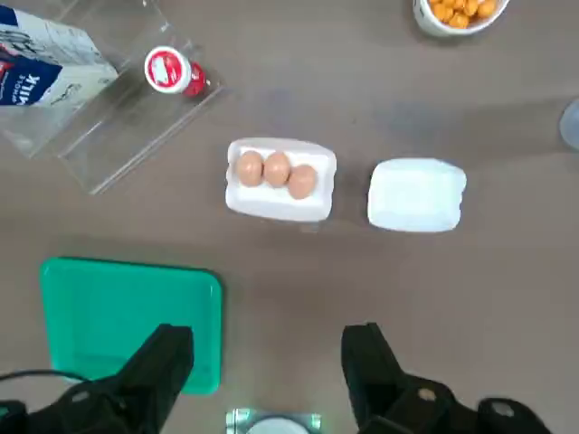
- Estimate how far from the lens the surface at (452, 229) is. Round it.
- ~0.59 meters
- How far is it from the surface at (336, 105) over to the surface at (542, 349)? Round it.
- ~0.59 meters
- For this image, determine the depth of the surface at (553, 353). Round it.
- ~0.65 meters
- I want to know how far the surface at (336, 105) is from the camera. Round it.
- ~0.55 meters
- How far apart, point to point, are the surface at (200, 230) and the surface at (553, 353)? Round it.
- ~0.69 meters
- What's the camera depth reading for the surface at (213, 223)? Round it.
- ~0.61 meters
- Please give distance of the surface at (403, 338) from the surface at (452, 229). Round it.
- ~0.23 meters
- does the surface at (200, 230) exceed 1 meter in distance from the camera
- no
